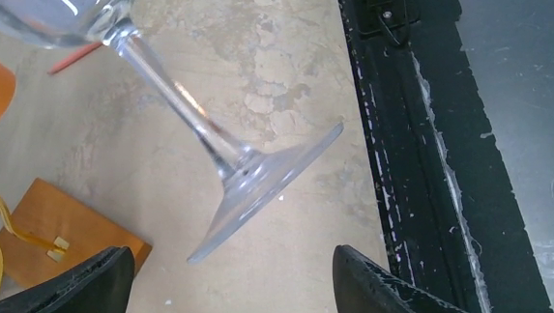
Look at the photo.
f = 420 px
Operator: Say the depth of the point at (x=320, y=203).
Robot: 0.433 meters
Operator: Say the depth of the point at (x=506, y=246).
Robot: 0.360 meters
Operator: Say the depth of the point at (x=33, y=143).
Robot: 0.599 meters
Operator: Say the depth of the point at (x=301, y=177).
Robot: 0.453 meters
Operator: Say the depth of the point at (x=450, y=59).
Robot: 0.458 meters
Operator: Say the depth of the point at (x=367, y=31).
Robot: 0.503 meters
